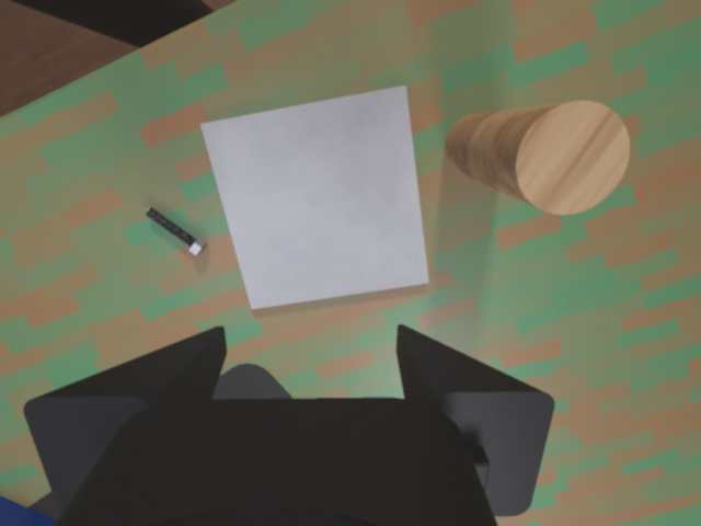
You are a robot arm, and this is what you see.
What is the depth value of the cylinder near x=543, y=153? The camera is separated from the cylinder near x=543, y=153 by 9 cm.
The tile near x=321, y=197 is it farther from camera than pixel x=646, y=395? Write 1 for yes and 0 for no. 0
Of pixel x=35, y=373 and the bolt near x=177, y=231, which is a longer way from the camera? Checking pixel x=35, y=373 against the bolt near x=177, y=231, the farther from the camera turns out to be pixel x=35, y=373.
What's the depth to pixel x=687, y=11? Pixel x=687, y=11 appears at a camera distance of 15 cm.
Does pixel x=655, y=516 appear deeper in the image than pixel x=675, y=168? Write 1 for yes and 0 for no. 1
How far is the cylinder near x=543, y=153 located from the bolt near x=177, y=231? The cylinder near x=543, y=153 and the bolt near x=177, y=231 are 15 cm apart.
